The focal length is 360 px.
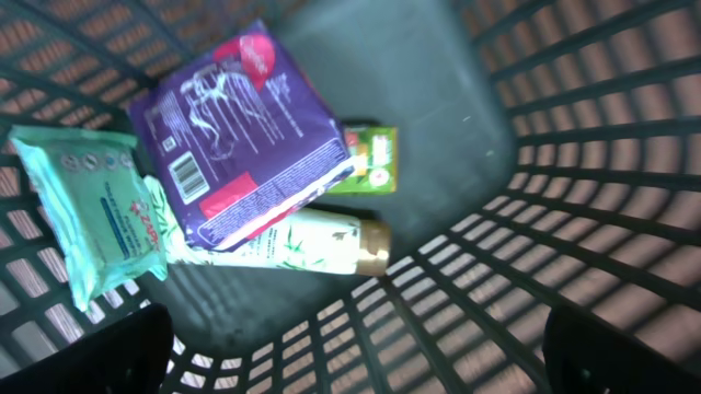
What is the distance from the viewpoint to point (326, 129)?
225 millimetres

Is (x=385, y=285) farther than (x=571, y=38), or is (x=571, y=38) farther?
(x=385, y=285)

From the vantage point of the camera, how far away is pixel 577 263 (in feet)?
0.700

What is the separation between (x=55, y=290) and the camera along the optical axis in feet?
0.743

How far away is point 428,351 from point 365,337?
5.7 centimetres

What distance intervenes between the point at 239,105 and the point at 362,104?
12.6 cm

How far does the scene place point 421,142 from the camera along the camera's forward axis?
336 millimetres

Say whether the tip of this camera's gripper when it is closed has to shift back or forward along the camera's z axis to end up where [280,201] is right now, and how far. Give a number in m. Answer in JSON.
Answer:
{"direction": "forward", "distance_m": 0.140}

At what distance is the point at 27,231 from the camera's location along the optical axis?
0.230m

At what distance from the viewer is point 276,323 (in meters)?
0.330

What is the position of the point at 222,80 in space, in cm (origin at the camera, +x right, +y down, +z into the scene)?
(-8.6, -7.9, 23.6)

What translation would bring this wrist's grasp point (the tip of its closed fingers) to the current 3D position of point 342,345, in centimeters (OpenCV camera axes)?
(-0.6, 7.6, 16.9)

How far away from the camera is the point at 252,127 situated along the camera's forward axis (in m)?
0.229

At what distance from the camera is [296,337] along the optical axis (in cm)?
30.6

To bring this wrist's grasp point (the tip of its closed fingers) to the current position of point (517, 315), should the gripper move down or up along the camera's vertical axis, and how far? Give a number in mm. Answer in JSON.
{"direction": "down", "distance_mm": 34}

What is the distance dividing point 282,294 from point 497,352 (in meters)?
0.275

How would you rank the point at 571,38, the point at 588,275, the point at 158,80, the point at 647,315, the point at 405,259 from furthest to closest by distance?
the point at 405,259
the point at 158,80
the point at 571,38
the point at 588,275
the point at 647,315

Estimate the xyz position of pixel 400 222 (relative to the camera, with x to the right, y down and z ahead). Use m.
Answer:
(0.046, 0.023, 0.340)

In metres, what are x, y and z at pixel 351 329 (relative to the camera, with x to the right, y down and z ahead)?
(-0.001, 0.103, 0.277)

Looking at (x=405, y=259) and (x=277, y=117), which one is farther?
(x=405, y=259)

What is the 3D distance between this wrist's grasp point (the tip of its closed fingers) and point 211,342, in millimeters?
35

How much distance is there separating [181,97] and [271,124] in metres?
0.070

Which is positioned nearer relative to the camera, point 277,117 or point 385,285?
point 277,117

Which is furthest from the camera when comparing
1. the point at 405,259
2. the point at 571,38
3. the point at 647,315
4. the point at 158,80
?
the point at 405,259

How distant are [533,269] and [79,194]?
1.006 ft

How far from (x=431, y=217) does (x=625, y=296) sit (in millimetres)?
179

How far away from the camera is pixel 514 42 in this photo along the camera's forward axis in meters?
0.281
